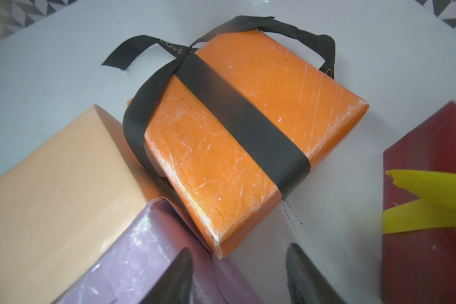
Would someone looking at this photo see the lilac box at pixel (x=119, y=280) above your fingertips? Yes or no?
No.
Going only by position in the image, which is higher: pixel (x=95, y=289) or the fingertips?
The fingertips.
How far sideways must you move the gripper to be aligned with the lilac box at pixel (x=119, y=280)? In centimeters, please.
Left 6.4 cm.
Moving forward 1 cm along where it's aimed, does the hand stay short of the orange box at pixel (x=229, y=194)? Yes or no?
Yes.
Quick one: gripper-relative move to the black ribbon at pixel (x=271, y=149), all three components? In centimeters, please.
Right 3.2 cm; up 3.9 cm; forward 4.4 cm.
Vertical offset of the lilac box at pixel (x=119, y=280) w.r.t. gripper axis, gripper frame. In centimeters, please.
Down 2.1 cm.
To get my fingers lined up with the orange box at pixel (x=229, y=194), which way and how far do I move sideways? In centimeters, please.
Right 0.3 cm.
